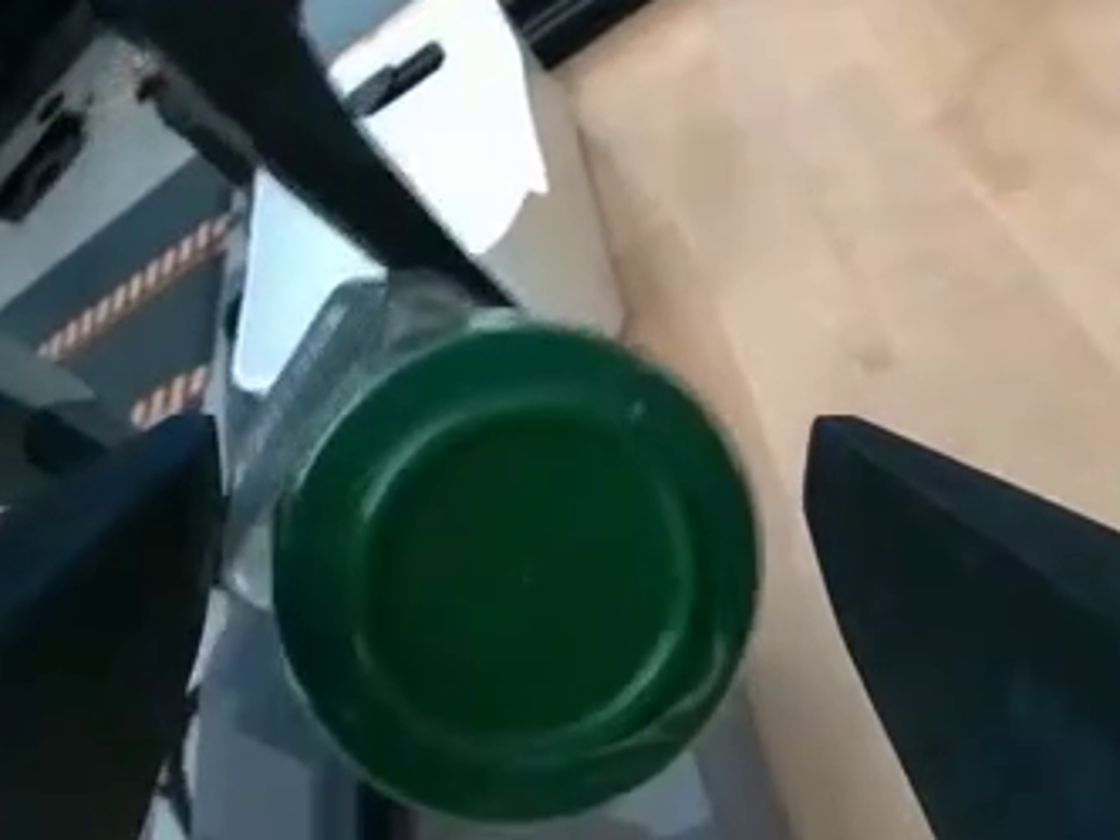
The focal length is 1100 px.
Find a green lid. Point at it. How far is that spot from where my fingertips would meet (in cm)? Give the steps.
Where the fingertips would meet: pixel (525, 469), depth ≈ 11.0 cm
Green lid: pixel (517, 534), depth ≈ 9.1 cm
Ahead = object depth - fingertip depth = 9.1 - 11.0 = -1.9 cm
Right of the fingertips ≈ -0.2 cm
Down from the fingertips ≈ 0.2 cm
Distance = √(ahead² + right² + down²) = √((-1.9)² + (-0.2)² + 0.2²) = 1.9 cm
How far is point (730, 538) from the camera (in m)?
0.09
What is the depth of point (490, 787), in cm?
9.0
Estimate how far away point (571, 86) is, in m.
0.55
